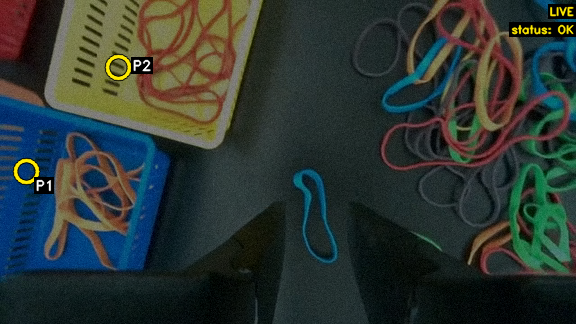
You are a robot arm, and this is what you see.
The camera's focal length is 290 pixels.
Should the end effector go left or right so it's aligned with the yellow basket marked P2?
Left

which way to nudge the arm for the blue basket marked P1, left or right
Left

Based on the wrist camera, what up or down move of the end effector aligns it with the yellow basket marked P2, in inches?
Up: 2 in

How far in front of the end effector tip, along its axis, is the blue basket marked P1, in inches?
4 in

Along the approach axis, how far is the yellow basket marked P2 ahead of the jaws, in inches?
5 in

